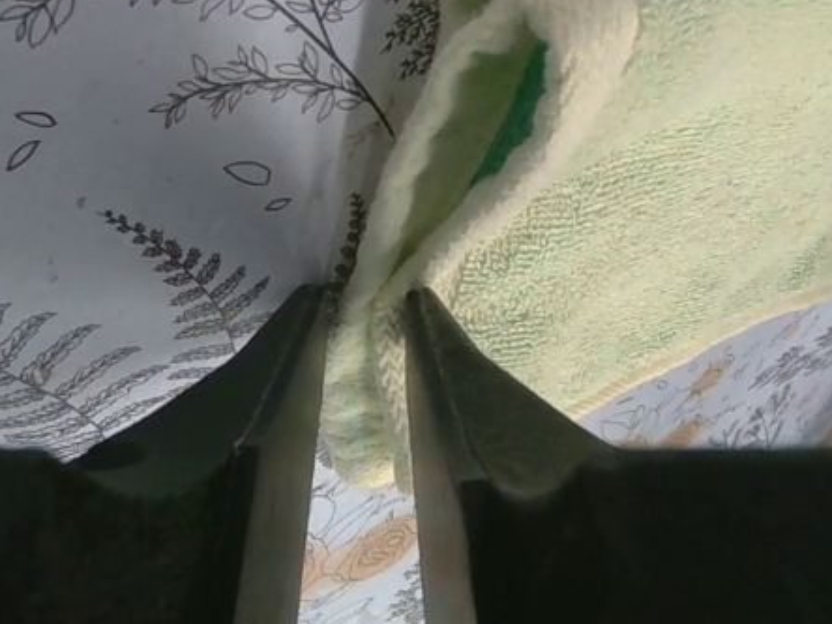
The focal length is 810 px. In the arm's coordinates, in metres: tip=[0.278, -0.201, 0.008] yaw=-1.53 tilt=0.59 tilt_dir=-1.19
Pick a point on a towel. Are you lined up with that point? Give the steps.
Towel: at (756, 53)
Going straight down, the gripper lands at: (362, 303)
Offset right in the picture ≈ 0.074 m
Offset up in the picture ≈ 0.038 m
Picture right, in the arm's axes = (cos(yaw), sin(yaw)) = (cos(-1.53), sin(-1.53)) = (0.041, -0.999)
Picture up, in the arm's axes = (-sin(yaw), cos(yaw)) = (0.999, 0.041)
Move = offset right · picture right + offset up · picture up = 0.074 · (0.041, -0.999) + 0.038 · (0.999, 0.041) = (0.041, -0.072) m
Target = tip + move = (0.278, -0.201) + (0.041, -0.072) = (0.319, -0.273) m
Distance to move = √(0.041² + (-0.072)²) = 0.083 m
Lined up (within 0.02 m)? 0.083 ≥ 0.02, so no
